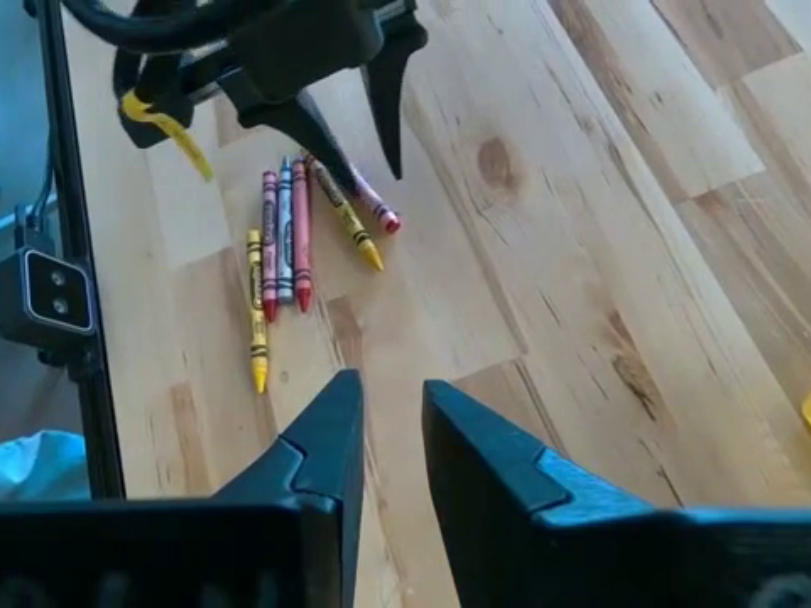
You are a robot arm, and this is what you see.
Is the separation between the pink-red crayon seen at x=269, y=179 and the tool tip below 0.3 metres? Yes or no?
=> yes
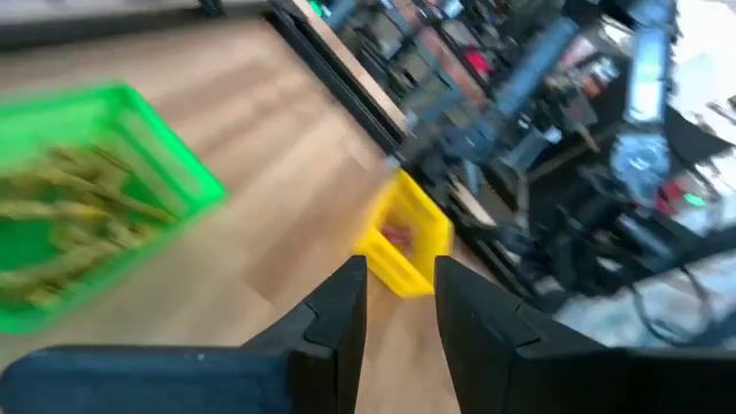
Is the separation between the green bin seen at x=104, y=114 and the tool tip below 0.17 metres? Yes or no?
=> no
